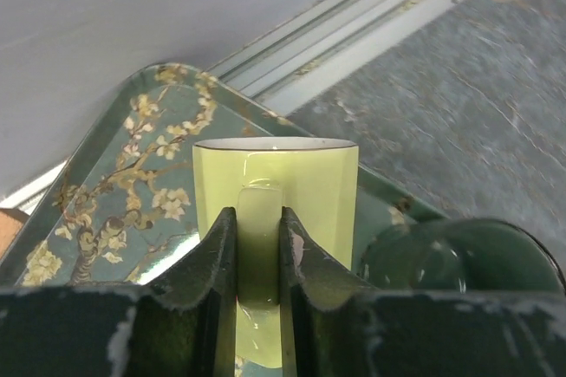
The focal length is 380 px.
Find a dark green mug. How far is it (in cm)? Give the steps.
Pixel: (476, 253)
Endpoints: (365, 251), (553, 258)
Apparent size = √((553 − 365)² + (258 − 251)²) = 188 px
True size ≈ 11.1 cm
Depth = focal length × true size ÷ apparent size = 380 × 11.1 ÷ 188 = 22.4 cm
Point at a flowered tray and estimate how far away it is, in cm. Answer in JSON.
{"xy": [108, 230], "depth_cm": 26.7}
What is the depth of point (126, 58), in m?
0.247
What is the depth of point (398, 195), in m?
0.273
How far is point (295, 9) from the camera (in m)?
0.342
